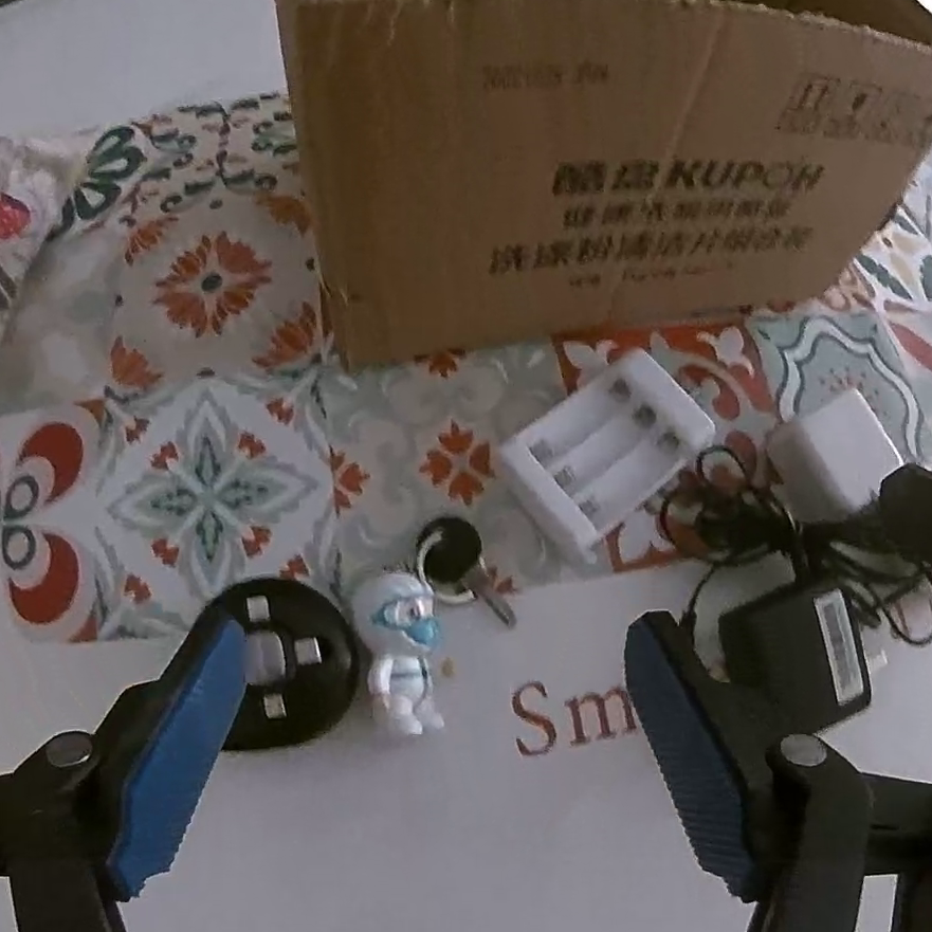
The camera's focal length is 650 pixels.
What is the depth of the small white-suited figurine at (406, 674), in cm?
20.0
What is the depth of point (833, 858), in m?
0.051
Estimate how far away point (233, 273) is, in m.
0.268
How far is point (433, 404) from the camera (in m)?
0.244
